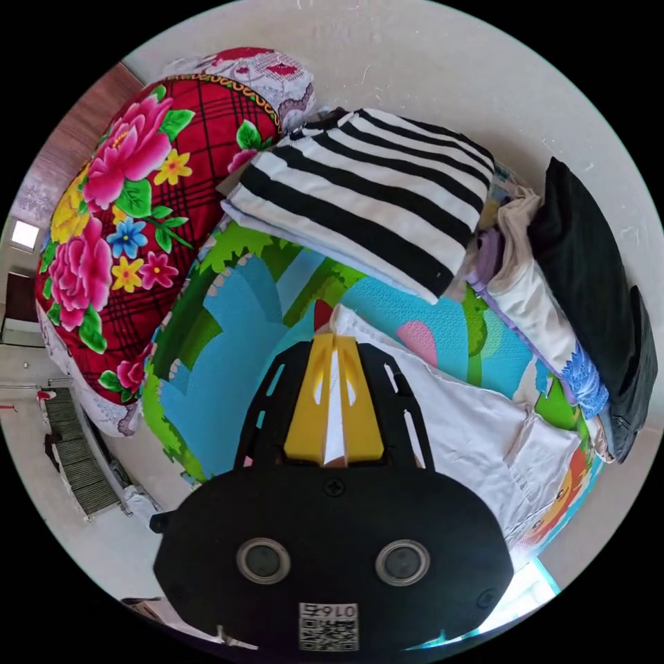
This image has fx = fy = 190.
Work out how far point column 176, row 287 is from the camera's viewpoint. Use inches. A rough figure will do. Number only.
Answer:
12
Work out how far point column 487, row 433 is from the camera's viewpoint. Use inches. A rough figure will do. Number only.
Answer:
9
Work out how far point column 171, row 364 is from the camera's viewpoint. Use inches. A rough figure will do. Number only.
Answer:
12
Work out how far point column 164, row 313 is from the camera's viewpoint. Use inches. A rough figure will do. Number only.
Answer:
12
Work out how far point column 189, row 271 is from the camera's viewpoint. Use inches. A rough figure will do. Number only.
Answer:
12
Work out how far point column 503, row 299 is from the camera's viewpoint. Use inches. A rough figure will do. Number only.
Answer:
8
How much is the distance from point column 176, row 287 to point column 503, row 299 in inches? A rough figure will do. Number only.
Answer:
21
